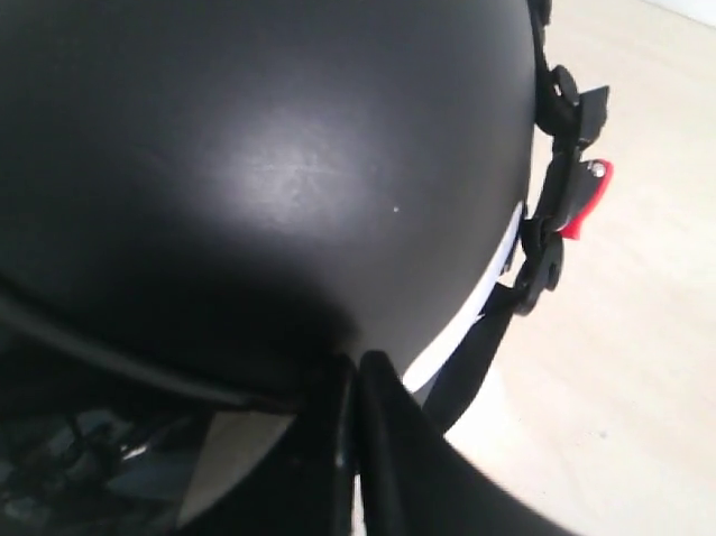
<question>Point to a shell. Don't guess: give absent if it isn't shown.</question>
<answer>256,166</answer>
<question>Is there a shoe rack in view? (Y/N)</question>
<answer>N.</answer>
